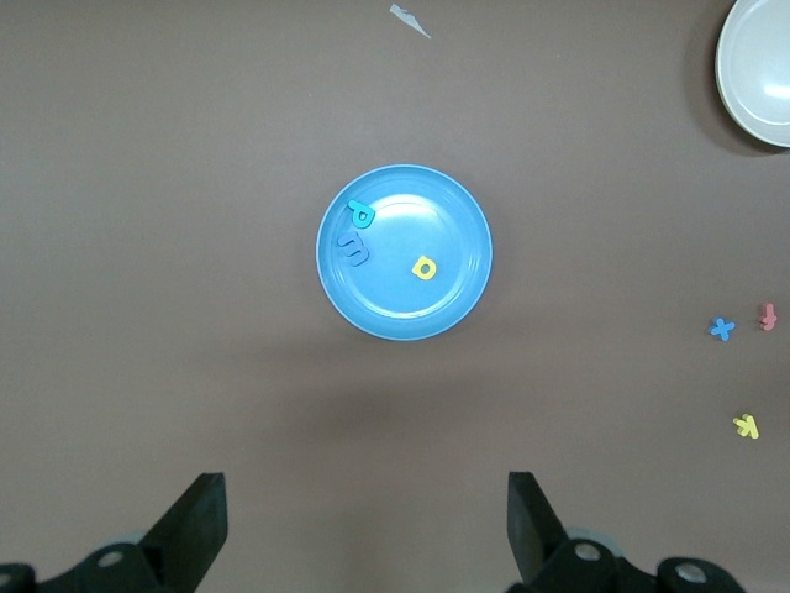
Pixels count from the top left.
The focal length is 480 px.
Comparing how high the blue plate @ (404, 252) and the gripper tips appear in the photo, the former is higher.
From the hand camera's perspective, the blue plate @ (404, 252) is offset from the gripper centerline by 8 cm up.
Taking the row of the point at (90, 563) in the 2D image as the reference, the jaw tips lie above it.
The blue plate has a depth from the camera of 55 cm.
